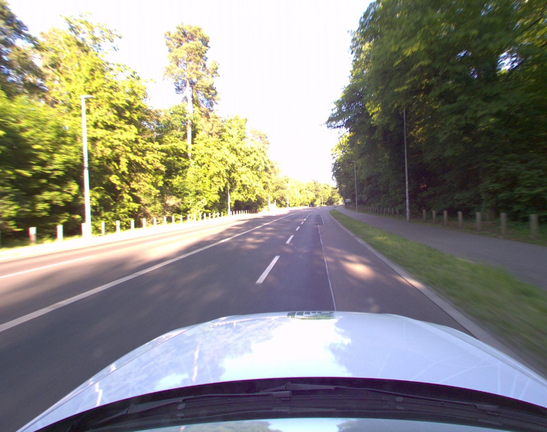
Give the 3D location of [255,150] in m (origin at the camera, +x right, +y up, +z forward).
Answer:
(-2.79, 11.29, 50.44)

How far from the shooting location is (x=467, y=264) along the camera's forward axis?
626 cm

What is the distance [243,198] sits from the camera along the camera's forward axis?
51868mm

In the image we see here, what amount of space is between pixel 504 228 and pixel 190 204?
109ft

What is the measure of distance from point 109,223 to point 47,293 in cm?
1808

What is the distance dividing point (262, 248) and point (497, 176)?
482 inches

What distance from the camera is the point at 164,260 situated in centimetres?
883

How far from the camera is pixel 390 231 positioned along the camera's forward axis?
1486 centimetres

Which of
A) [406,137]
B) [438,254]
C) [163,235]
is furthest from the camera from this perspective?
[406,137]

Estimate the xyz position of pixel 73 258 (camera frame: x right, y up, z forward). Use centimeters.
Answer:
(-624, -130, 1000)

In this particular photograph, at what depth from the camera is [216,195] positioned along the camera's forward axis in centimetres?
4165

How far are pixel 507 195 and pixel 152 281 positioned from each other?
578 inches

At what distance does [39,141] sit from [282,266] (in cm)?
1612

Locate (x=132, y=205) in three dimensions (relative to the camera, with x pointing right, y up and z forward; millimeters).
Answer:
(-11248, 888, 24953)

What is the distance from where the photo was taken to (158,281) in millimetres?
6415

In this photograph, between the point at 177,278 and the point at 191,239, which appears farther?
the point at 191,239

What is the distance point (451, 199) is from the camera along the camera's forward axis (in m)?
19.7

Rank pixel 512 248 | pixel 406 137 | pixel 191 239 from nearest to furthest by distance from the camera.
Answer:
pixel 512 248 → pixel 191 239 → pixel 406 137

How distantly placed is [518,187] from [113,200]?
27.5m

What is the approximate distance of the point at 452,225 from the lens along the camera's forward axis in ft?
49.4

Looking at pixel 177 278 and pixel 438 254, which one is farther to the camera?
pixel 438 254

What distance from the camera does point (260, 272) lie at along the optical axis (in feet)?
22.6

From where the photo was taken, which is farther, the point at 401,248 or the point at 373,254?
the point at 401,248
